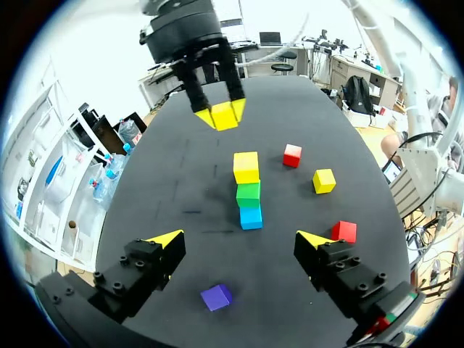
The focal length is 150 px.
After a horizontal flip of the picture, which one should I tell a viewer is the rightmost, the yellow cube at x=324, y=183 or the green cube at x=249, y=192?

the green cube

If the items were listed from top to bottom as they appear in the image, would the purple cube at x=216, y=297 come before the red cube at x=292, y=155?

no

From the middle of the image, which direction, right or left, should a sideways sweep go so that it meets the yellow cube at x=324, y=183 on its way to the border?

right

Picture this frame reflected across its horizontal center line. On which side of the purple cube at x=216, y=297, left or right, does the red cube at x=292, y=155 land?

right

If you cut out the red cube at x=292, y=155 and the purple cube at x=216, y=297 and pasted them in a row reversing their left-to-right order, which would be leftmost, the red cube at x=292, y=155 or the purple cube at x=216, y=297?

the red cube

